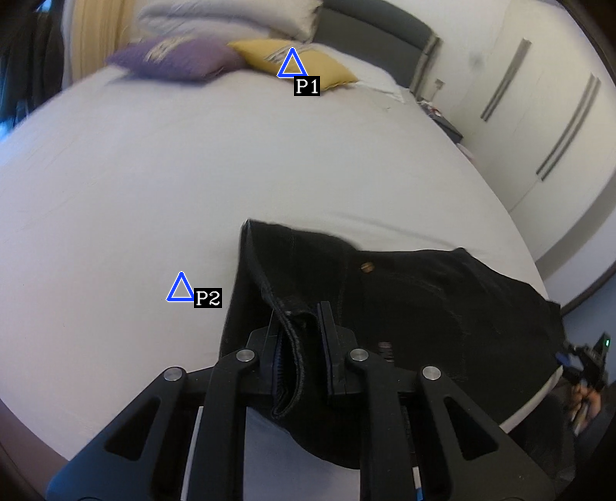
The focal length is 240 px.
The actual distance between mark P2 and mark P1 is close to 818 mm.
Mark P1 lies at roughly 634 mm from the camera.
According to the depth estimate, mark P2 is 181 mm from the camera.
